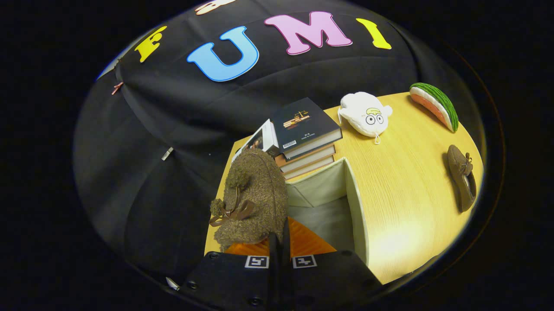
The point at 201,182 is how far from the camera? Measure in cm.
Depth: 85.4 cm.
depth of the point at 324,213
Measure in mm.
Close to 300 mm.
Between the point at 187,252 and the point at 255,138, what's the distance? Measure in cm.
That's roughly 84.7 cm.
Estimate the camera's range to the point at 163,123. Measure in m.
0.610 m.
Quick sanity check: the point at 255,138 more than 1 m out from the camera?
No.
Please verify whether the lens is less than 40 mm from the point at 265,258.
No.
